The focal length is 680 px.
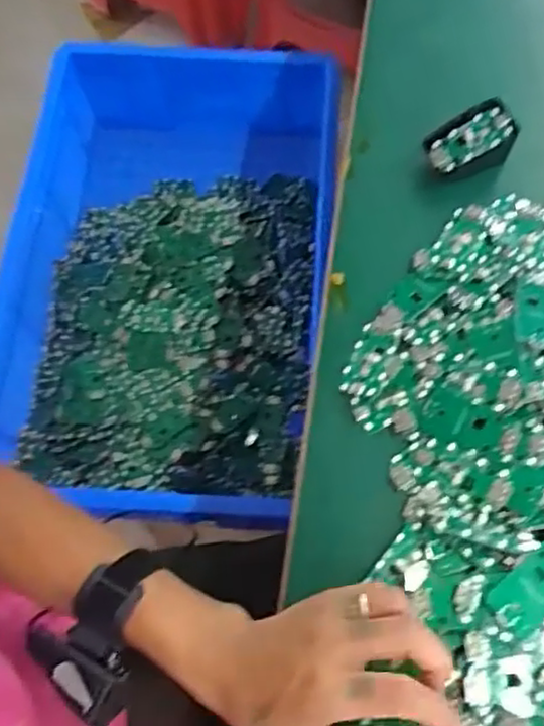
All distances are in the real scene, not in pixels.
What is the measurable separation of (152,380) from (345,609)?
546 millimetres

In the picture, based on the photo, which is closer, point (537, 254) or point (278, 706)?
point (278, 706)

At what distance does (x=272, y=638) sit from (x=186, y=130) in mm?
835

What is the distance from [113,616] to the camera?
1.336ft

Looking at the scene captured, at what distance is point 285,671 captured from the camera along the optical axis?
13.76 inches

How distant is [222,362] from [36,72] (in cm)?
101.8

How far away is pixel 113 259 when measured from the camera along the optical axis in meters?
0.921

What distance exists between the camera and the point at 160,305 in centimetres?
89.9

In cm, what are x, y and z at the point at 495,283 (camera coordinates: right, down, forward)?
(16.0, -5.7, 48.3)

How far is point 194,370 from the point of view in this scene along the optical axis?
877mm

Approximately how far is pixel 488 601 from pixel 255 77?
2.600 ft

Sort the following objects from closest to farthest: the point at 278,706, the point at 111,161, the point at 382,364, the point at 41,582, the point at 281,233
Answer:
1. the point at 278,706
2. the point at 41,582
3. the point at 382,364
4. the point at 281,233
5. the point at 111,161

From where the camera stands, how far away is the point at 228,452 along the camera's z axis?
83.2 cm

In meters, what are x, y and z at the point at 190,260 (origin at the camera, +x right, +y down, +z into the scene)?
(-0.108, -0.137, 0.927)

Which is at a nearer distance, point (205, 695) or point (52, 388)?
point (205, 695)

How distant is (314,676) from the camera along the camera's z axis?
0.340 metres

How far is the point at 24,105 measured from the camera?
154.2 cm

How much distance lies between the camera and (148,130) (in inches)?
40.86

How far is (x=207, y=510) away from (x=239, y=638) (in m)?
0.315

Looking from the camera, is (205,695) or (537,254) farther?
(537,254)

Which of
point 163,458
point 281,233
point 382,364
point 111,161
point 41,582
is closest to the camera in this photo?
point 41,582

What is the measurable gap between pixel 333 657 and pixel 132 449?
1.730 ft

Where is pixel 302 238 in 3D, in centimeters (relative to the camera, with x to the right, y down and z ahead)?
(4.3, -17.2, 94.9)
